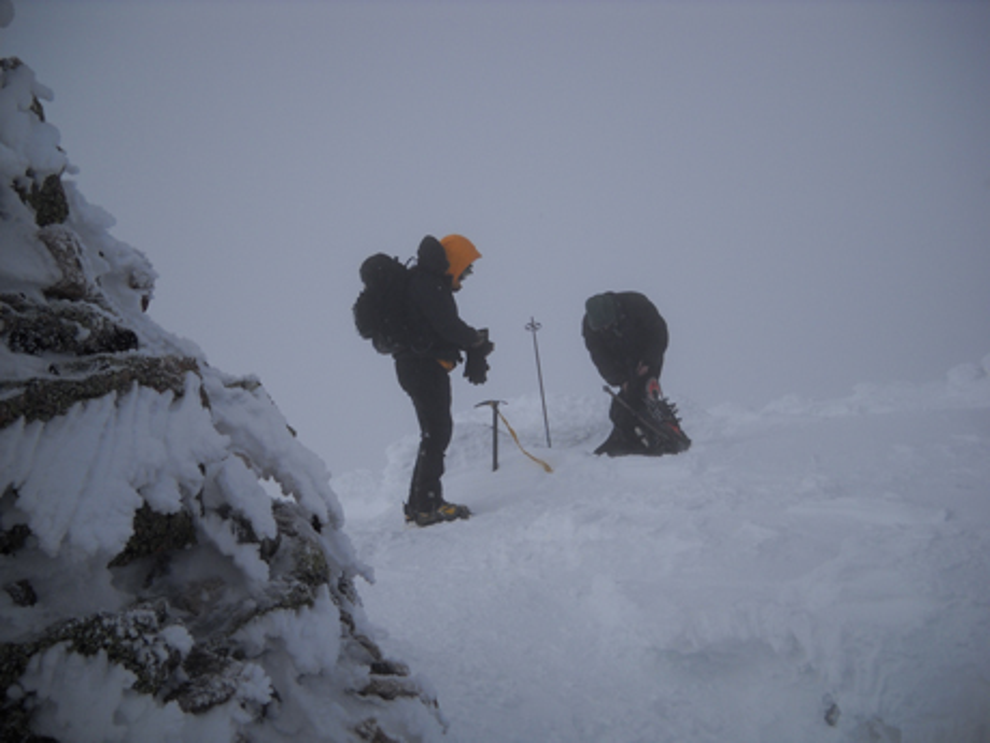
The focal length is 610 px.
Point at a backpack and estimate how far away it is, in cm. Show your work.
Position in the image: (384, 304)
Edge pixels: (382, 253), (386, 352)
Size in the image = √((386 - 382)² + (352 - 253)²) = 99 px
Physical size ≈ 56.1 cm
Depth = focal length × physical size / size in the image = 610 × 56.1 / 99 = 345.7 cm
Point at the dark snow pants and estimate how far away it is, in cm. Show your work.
Position in the image: (431, 425)
Edge pixels: (425, 358), (431, 507)
Size in the image = √((431 - 425)² + (507 - 358)²) = 149 px
Physical size ≈ 86.1 cm
Depth = focal length × physical size / size in the image = 610 × 86.1 / 149 = 352.5 cm
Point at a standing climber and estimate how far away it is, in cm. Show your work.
Position in the image: (437, 367)
Edge pixels: (429, 524), (444, 237)
Size in the image = √((444 - 429)² + (524 - 237)²) = 287 px
Physical size ≈ 165.7 cm
Depth = focal length × physical size / size in the image = 610 × 165.7 / 287 = 352.2 cm
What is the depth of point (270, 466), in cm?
151.7
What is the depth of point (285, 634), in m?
1.301
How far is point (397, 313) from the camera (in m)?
3.457
